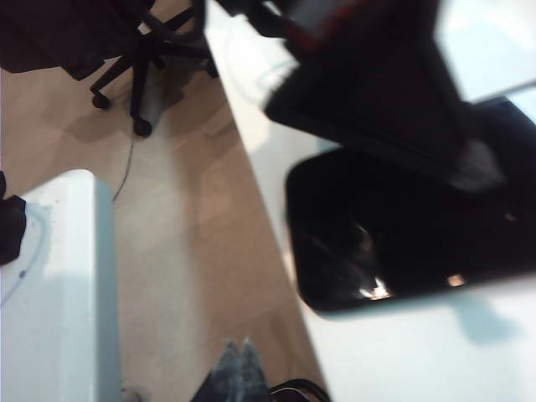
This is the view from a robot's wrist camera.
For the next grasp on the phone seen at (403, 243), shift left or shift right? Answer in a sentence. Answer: In the photo, the phone seen at (403, 243) is found to the right of the gripper.
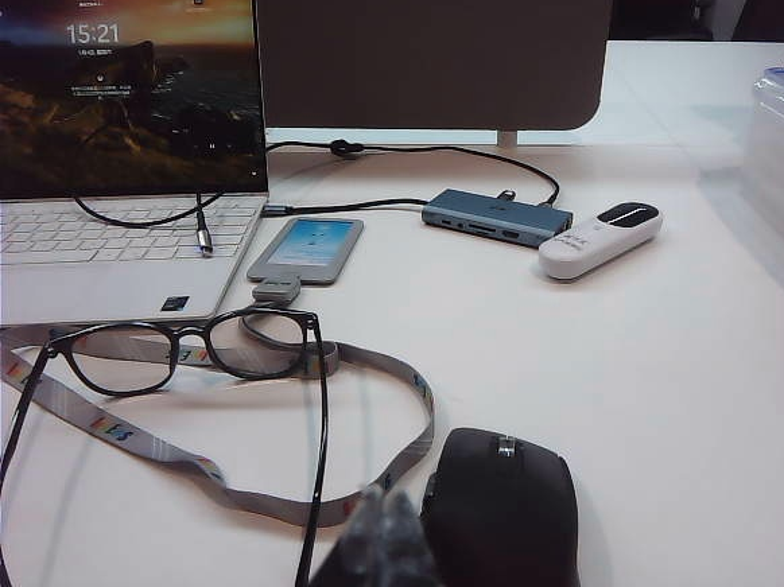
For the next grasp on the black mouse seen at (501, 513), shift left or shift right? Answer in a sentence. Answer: In the photo, the black mouse seen at (501, 513) is found to the right of the gripper.
